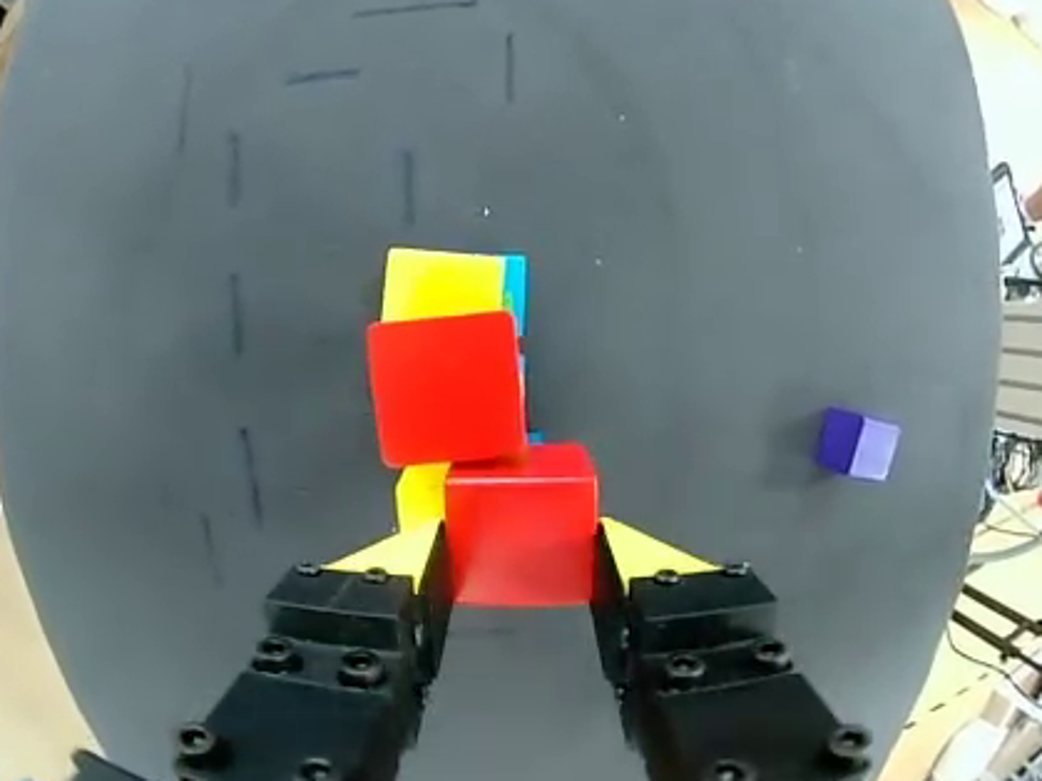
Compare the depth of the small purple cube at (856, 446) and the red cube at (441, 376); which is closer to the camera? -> The red cube.
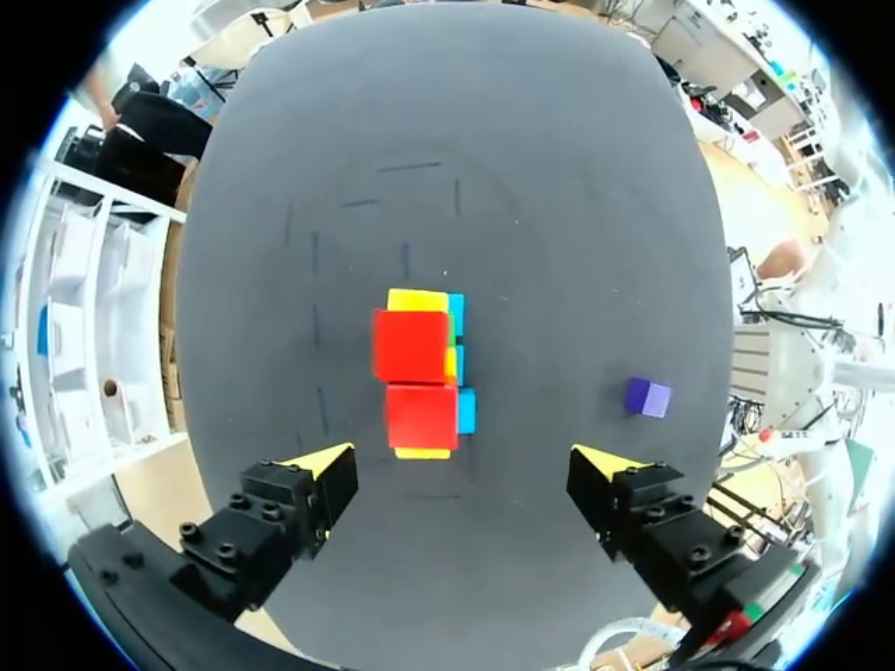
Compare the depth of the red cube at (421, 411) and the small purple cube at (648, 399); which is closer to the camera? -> The red cube.
